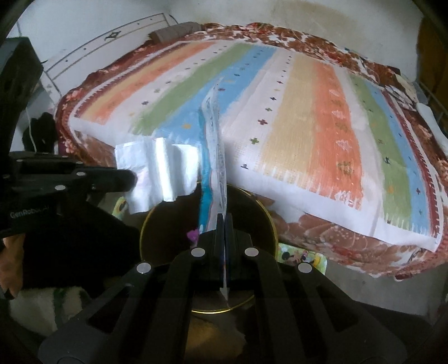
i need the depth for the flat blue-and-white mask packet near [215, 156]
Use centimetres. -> ~14.9 centimetres
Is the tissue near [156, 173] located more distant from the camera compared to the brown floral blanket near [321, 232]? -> no
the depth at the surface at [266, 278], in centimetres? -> ~6.1 centimetres
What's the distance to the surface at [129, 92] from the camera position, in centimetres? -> ~47.1 centimetres
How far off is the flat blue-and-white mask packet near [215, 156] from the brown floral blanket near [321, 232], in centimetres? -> ~27.5 centimetres
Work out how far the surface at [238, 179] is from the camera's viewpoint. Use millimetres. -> ~303 millimetres
